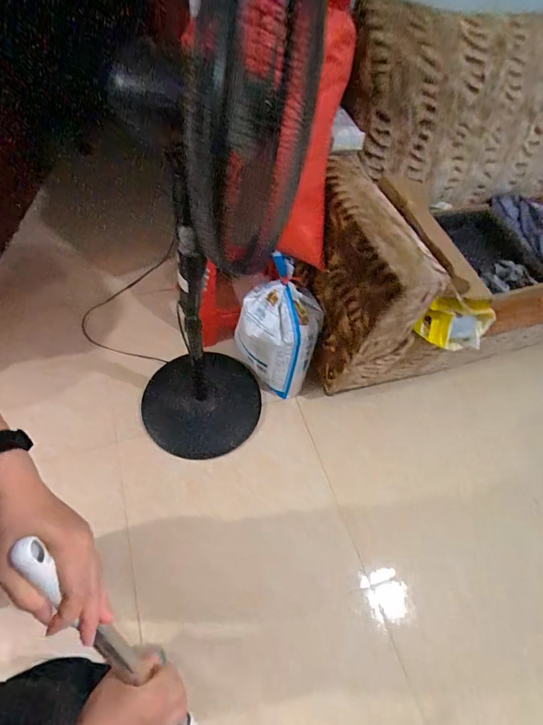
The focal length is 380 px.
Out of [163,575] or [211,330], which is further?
[211,330]

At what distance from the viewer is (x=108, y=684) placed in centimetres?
37.4

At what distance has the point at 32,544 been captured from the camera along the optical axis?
0.30 meters

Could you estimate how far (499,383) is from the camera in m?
1.41

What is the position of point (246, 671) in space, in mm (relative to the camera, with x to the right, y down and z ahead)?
(-61, 760, 931)

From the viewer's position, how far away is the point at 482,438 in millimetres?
1290

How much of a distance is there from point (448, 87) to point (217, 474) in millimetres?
1274

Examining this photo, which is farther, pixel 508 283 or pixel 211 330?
pixel 211 330

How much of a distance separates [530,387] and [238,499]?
112.6 cm

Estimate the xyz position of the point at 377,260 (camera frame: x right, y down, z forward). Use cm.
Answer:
(25.6, -24.6, 91.0)

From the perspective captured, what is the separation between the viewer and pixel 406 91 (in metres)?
1.01

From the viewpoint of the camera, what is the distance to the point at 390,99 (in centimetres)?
102.7

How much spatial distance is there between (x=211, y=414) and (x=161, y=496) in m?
0.32

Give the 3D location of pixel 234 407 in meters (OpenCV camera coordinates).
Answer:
(-0.130, 0.160, 1.336)

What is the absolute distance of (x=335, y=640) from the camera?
97.6cm

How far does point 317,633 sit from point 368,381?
28.61 inches

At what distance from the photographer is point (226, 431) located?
129.4 cm

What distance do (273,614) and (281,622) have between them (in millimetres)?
27

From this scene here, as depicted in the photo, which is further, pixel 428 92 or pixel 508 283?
pixel 508 283

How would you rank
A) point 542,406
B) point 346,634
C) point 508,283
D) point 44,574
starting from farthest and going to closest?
point 542,406, point 508,283, point 346,634, point 44,574

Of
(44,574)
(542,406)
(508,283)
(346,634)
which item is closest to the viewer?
(44,574)

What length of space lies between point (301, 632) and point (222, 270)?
41.33 inches

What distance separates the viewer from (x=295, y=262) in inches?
44.08
